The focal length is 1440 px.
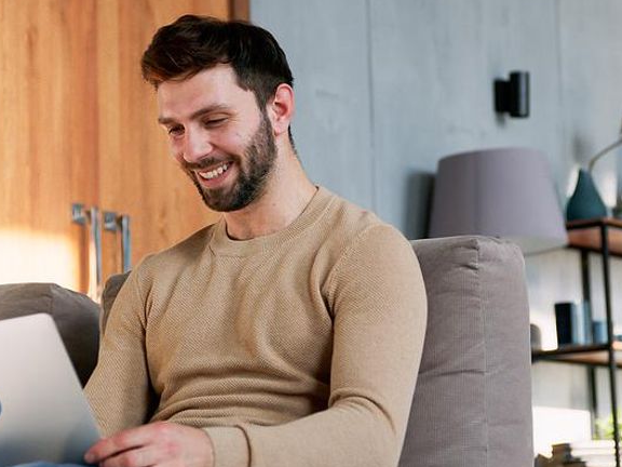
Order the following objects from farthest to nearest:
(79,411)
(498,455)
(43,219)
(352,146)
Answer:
(352,146) > (43,219) > (498,455) > (79,411)

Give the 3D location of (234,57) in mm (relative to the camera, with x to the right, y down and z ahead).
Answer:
(-113, -260, 2141)

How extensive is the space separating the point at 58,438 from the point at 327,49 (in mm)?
3107

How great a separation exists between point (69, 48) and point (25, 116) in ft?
0.84

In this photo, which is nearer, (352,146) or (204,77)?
(204,77)

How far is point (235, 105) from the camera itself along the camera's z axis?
7.00ft

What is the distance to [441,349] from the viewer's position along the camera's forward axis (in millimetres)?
2071

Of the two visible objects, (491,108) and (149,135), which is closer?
(149,135)

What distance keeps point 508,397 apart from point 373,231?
1.04 ft

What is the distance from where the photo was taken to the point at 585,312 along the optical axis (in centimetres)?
507

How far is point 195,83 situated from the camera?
2.12 metres

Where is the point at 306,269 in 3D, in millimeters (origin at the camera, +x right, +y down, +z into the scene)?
(-7, 51, 2046)

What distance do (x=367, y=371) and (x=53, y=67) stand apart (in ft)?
7.00

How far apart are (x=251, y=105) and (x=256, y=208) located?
153 millimetres

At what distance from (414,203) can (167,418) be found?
293 cm

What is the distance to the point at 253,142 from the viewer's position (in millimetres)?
2152

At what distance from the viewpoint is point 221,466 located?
5.42 ft

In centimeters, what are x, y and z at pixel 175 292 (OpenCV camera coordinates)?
(-20, 9, 217)

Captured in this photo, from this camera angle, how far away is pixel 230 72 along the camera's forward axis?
213 cm

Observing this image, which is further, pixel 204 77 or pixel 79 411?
pixel 204 77

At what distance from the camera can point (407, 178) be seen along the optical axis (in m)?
4.93

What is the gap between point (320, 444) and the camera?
1.73 m

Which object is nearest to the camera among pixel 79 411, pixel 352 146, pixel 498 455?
pixel 79 411
